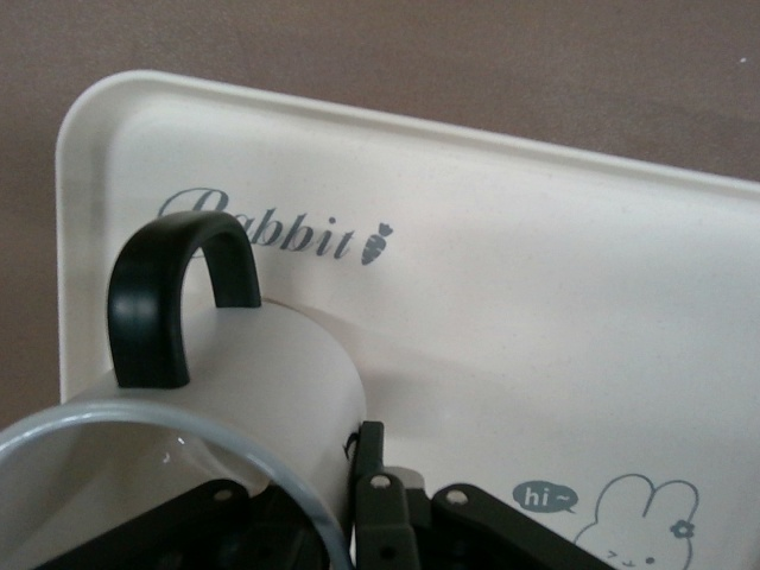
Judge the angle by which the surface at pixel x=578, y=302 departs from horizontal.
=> 1°
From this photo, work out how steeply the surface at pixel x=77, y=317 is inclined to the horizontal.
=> 55°
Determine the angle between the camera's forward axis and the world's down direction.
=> 15°
